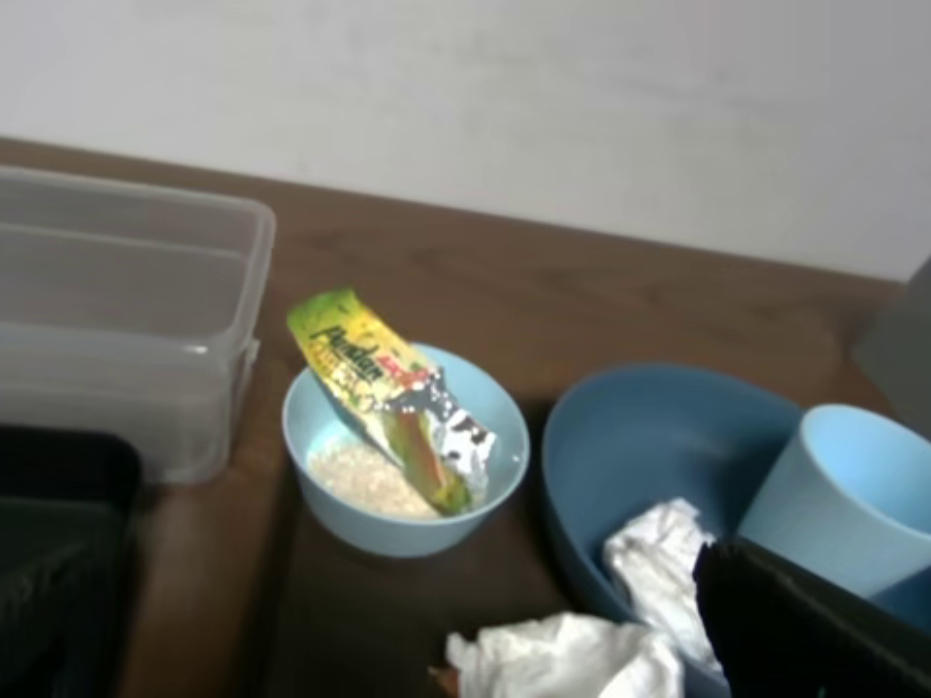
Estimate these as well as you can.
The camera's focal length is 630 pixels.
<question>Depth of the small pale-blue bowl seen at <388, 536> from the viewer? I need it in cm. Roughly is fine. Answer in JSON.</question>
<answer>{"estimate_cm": 27}</answer>
